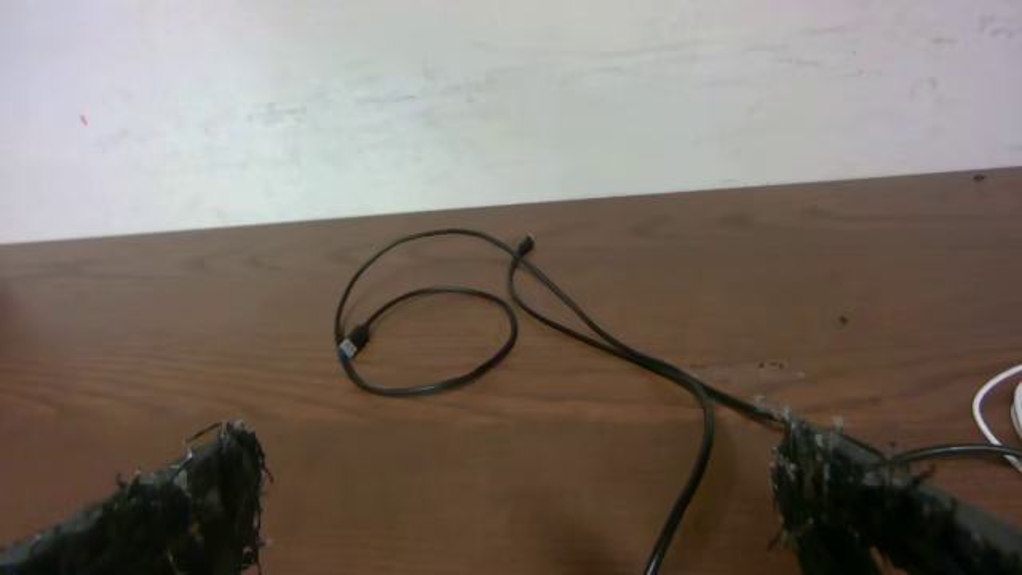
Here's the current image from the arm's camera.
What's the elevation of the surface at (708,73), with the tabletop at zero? 5.0 in
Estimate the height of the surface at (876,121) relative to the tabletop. 2.4 in
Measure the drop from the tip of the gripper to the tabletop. 6.5 in
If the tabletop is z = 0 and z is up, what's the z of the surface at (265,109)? 5.8 in
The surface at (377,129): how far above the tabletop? 4.3 in
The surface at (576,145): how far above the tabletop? 2.7 in
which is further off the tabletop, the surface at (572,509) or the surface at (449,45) the surface at (449,45)
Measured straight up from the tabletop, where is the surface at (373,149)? 3.4 in
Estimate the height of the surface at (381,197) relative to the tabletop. 1.1 in
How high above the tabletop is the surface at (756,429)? 0.0 in
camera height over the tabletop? 9.6 in
